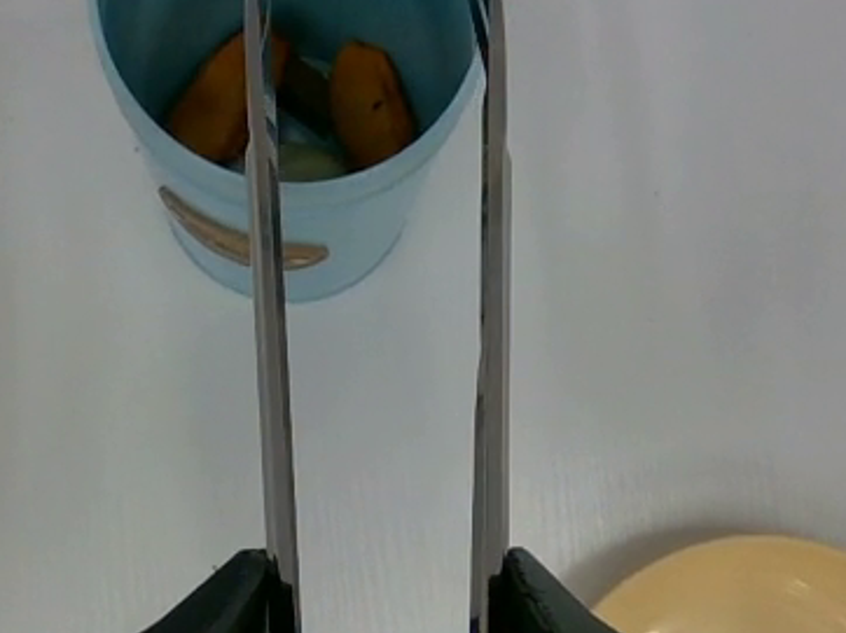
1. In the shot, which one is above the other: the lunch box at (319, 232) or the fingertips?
the lunch box at (319, 232)
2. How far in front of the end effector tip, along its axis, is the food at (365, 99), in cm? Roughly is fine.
24
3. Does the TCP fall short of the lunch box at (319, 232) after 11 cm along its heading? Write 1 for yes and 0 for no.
1
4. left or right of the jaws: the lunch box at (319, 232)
left
